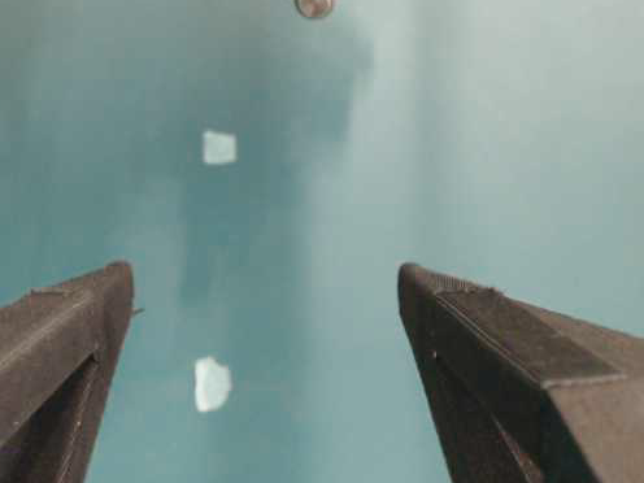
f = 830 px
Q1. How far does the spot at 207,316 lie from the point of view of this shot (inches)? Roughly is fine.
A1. 11 in

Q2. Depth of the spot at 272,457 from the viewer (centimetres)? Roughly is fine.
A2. 26 cm

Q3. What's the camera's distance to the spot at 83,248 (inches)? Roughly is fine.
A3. 11 in

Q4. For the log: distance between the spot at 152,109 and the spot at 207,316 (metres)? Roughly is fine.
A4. 0.08 m

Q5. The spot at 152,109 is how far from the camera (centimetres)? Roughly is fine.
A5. 31 cm

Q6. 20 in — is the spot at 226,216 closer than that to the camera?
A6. Yes

